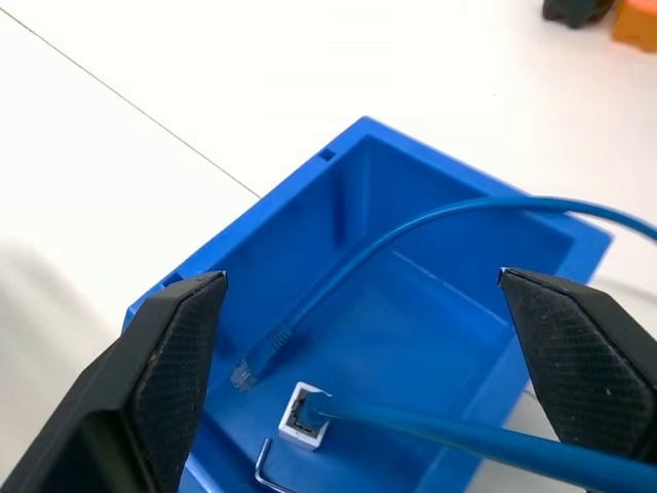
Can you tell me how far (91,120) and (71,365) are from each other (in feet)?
0.758

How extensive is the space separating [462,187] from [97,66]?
1.331 ft

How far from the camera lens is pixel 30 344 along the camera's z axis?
0.751 ft

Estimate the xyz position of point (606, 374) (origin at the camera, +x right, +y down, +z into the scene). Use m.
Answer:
(0.047, 0.021, 0.066)

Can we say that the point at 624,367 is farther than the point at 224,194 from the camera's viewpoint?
No

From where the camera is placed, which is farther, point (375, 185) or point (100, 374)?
point (375, 185)

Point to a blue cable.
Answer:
[452,426]

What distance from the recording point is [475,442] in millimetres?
63

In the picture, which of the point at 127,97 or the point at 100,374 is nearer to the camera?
the point at 100,374

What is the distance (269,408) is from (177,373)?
13.1 cm

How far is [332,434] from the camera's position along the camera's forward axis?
182 millimetres

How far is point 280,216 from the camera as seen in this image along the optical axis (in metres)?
0.174

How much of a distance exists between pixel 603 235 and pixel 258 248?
0.442 feet

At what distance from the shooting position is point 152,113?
1.171 feet

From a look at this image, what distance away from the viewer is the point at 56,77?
1.320 feet

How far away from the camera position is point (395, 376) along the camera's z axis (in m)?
0.200

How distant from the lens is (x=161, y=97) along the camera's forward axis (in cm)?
37.2

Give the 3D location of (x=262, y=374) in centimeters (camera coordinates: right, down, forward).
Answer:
(-2.9, 6.3, 19.8)

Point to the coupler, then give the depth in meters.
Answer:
(301, 416), 0.173 meters
